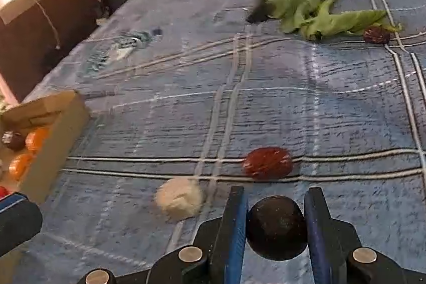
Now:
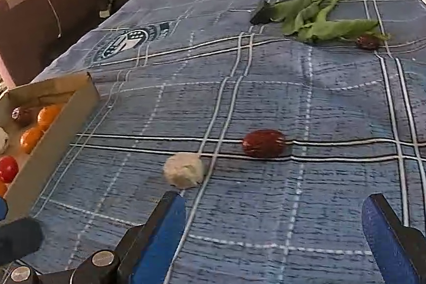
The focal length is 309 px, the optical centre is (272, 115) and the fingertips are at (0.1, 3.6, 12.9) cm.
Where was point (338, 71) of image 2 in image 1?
[347, 71]
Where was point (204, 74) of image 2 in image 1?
[198, 82]
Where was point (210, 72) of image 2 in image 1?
[205, 80]
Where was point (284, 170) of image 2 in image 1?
[292, 193]
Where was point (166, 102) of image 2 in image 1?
[158, 118]
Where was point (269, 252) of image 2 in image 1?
out of view
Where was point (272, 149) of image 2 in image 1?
[277, 169]
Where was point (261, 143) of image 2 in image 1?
[264, 164]
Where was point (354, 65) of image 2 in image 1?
[365, 64]
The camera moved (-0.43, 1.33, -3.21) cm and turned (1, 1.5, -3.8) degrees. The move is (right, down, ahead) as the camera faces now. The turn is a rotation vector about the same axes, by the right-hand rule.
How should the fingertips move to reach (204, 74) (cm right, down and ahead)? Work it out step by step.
Match in image 1: (198, 82)
Lens distortion: small
Without the rotation = (198, 82) rotated by (-1, -1.5, 3.8) degrees = (192, 82)
Disparity in x = 192 − 204 = -12 px
Pixels from centre = 192 − 272 = -80 px
Depth = (focal length × move right − pixels from centre × move ahead) / disparity = (309 × (-0.43) − (-80) × (-3.21)) / (-12) = (-132.87 − 256.8) / (-12) = -389.67 / (-12) = 32.5 cm
Right of the camera ≈ -7.4 cm
Down from the camera ≈ -4.4 cm
From the fingertips = (right, down, depth) − fingertips = (-7.4, -4.4, 32.5) − (0.1, 3.6, 12.9) = (-7.5, -8.0, 19.6) cm
Between the fingers? no
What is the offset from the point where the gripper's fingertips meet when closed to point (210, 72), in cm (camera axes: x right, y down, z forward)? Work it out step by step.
Match in image 1: (205, 80)
Lens distortion: small
Without the rotation = (205, 80) rotated by (-1, -1.5, 3.8) degrees = (199, 81)
Disparity in x = 199 − 210 = -11 px
Pixels from centre = 199 − 272 = -73 px
Depth = (focal length × move right − pixels from centre × move ahead) / disparity = (309 × (-0.43) − (-73) × (-3.21)) / (-11) = (-132.87 − 234.33) / (-11) = -367.2 / (-11) = 33.4 cm
Right of the camera = (x − centre x) × depth / focal length = (210 − 272) × 33.4 / 309 = -6.7 cm
Down from the camera = (y − centre y) × depth / focal length = (72 − 115) × 33.4 / 309 = -4.6 cm
From the fingertips = (right, down, depth) − fingertips = (-6.7, -4.6, 33.4) − (0.1, 3.6, 12.9) = (-6.8, -8.2, 20.5) cm
Between the fingers? no
